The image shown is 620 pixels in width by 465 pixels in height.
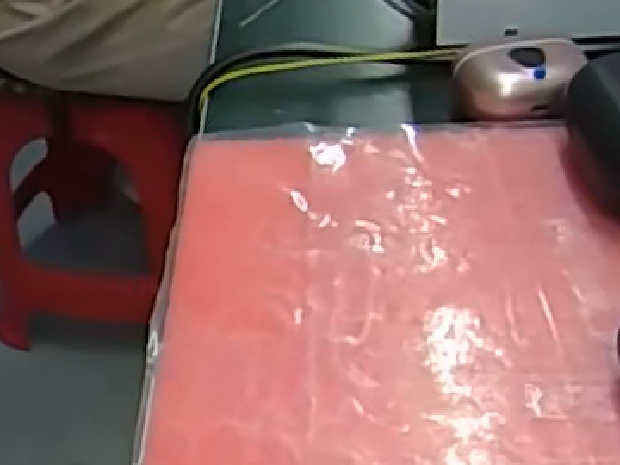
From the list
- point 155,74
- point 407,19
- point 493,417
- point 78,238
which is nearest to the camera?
point 493,417

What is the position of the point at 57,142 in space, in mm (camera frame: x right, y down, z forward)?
(-356, -127, 1413)

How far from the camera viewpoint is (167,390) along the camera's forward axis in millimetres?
327

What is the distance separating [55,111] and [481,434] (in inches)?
35.61

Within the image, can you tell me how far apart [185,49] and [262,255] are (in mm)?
660

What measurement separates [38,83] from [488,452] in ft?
2.88

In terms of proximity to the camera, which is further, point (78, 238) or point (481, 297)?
point (78, 238)

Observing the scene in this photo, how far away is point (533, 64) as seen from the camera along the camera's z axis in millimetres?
432

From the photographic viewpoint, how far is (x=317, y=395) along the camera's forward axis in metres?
0.32

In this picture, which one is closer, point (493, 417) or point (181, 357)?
point (493, 417)

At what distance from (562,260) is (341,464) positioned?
0.386 ft

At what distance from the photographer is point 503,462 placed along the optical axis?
0.29 metres

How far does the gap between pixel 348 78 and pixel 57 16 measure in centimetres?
56.9

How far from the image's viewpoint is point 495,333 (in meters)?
0.33

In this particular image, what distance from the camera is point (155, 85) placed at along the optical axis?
3.417ft

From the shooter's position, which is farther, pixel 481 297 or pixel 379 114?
pixel 379 114

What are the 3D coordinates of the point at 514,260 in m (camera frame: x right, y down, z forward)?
(0.073, 0.010, 0.358)

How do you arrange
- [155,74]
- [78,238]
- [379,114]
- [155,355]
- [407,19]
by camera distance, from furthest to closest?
[78,238]
[155,74]
[407,19]
[379,114]
[155,355]

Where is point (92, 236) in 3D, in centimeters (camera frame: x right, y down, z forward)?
(-31.9, 0.7, 146.0)

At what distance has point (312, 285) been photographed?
1.170ft

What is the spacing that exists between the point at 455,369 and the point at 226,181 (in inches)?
5.43

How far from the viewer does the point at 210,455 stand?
0.30 m

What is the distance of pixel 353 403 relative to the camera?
31.1 centimetres
